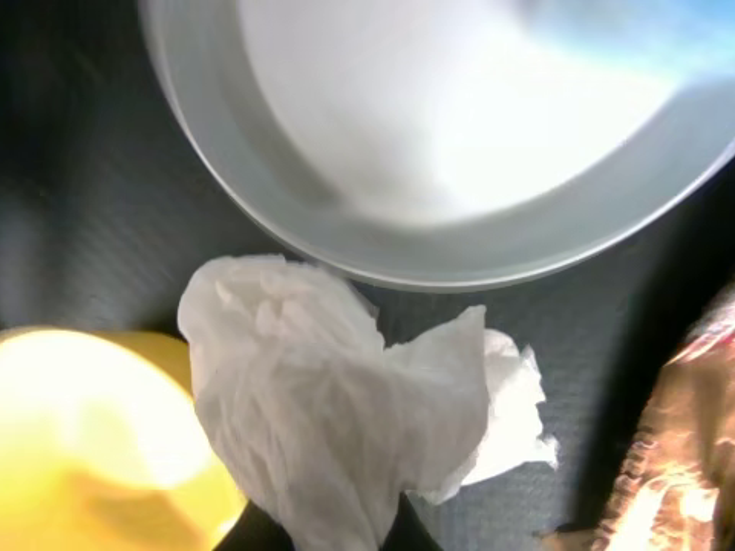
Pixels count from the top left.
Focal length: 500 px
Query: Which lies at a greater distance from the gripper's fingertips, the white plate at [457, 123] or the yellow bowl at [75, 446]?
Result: the yellow bowl
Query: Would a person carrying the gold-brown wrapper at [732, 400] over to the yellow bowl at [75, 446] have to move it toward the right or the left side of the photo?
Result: left
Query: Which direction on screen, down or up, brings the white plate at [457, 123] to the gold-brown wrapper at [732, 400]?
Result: down
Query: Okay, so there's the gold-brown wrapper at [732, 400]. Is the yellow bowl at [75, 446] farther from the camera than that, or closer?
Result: farther
